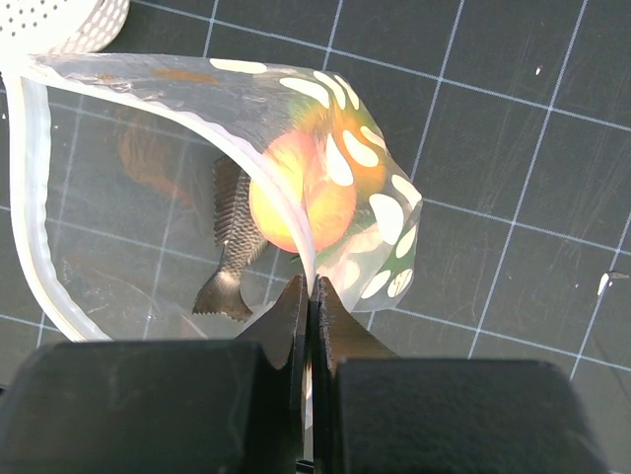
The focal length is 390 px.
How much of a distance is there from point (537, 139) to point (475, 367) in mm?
385

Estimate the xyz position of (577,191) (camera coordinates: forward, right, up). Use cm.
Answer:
(35.8, 24.4, 4.3)

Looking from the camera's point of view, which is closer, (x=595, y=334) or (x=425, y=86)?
(x=425, y=86)

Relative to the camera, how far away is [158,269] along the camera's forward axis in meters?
0.375

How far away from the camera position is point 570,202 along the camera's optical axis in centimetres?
36.0

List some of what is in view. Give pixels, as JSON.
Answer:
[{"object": "narrow clear press-seal strip", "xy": [30, 217]}]

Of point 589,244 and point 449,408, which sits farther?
point 589,244

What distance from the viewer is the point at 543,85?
13.67 inches

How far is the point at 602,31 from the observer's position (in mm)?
341

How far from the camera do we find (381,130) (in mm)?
355

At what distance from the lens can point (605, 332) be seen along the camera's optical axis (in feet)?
1.229

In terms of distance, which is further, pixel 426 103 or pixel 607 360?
pixel 607 360

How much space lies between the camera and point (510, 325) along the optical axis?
0.375 meters

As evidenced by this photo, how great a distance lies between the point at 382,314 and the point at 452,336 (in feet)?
0.238

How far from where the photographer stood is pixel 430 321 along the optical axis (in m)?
0.376

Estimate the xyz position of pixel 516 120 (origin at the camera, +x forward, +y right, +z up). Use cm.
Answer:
(35.2, 18.3, 10.6)

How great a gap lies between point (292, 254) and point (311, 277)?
24.4cm

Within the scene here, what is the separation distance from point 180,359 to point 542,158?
0.399 meters
